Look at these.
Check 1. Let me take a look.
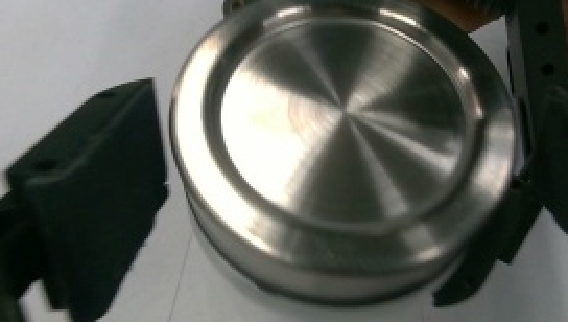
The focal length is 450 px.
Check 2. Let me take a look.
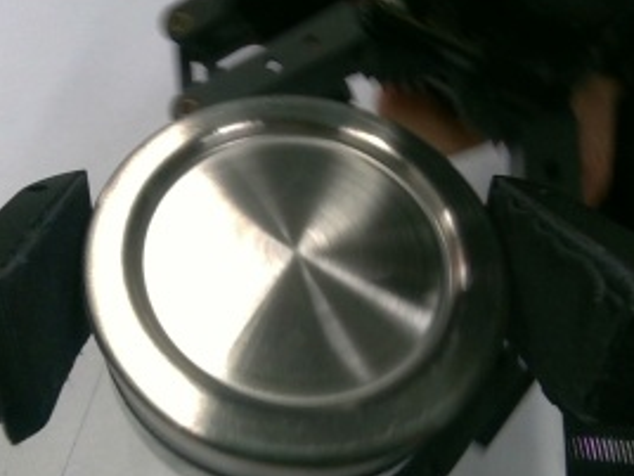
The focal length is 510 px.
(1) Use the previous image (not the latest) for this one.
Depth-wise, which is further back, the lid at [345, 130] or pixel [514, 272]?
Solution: pixel [514, 272]
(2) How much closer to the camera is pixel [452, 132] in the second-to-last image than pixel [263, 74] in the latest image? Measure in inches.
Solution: 1.6
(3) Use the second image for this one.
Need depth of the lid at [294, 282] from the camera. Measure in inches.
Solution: 3.3
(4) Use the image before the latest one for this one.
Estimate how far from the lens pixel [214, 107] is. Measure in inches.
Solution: 3.6
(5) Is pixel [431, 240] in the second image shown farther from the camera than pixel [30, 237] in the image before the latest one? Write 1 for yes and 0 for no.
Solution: 1
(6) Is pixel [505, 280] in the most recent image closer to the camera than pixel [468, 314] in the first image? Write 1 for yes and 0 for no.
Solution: 1
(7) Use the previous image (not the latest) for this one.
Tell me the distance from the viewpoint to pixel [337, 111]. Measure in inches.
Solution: 3.6
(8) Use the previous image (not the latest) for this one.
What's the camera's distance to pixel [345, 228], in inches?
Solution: 3.2
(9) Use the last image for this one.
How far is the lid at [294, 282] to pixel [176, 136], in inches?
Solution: 1.4
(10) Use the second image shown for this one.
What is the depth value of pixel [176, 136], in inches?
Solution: 3.7
